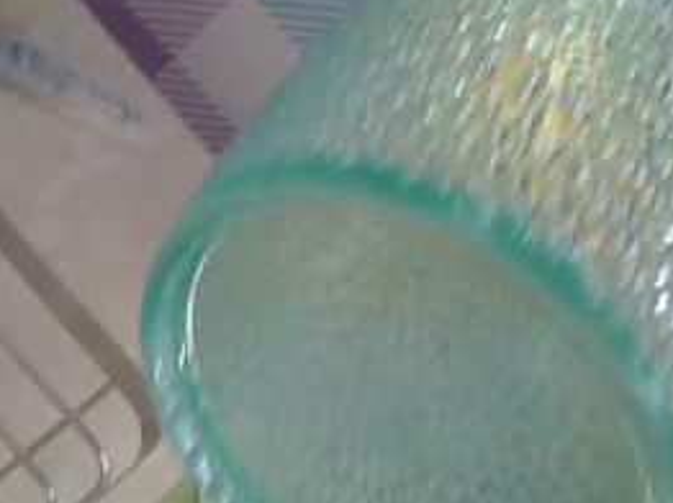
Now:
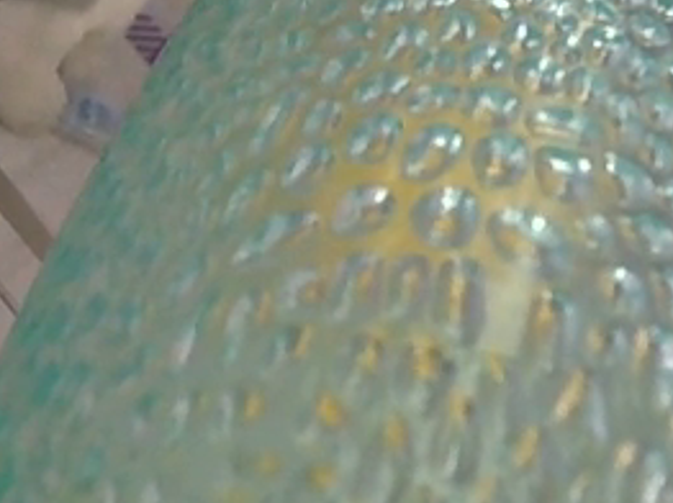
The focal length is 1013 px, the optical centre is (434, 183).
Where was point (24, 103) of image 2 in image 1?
out of view
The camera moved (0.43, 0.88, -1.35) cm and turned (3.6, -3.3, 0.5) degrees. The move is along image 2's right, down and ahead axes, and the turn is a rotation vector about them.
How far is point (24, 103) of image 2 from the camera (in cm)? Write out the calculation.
In image 1: out of view, so can't triangulate
Depth ~ 60.0 cm
